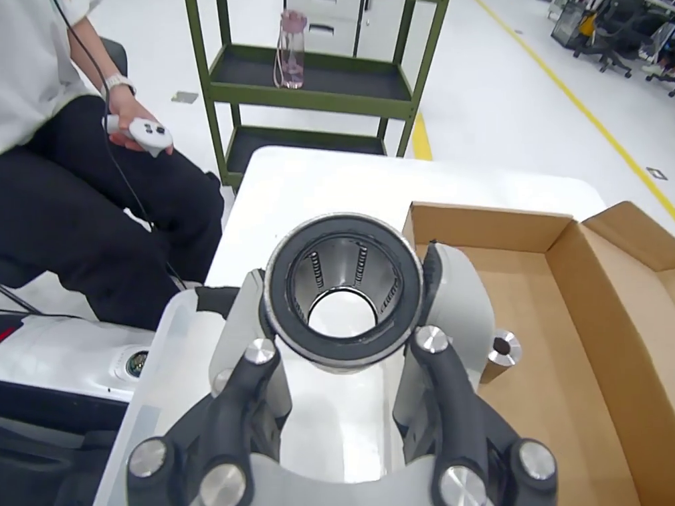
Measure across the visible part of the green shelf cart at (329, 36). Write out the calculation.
Physical size ≈ 67.2 cm
Edge pixels: (197, 62), (444, 15)
Size in pixels = √((444 - 197)² + (62 - 15)²) = 251 px
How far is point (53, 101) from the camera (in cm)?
51.5
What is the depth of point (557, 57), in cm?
275.8
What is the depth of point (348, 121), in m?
1.671
